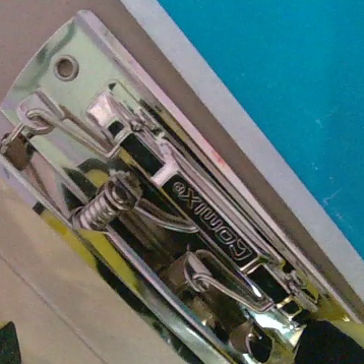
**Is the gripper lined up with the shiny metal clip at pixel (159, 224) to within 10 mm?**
no

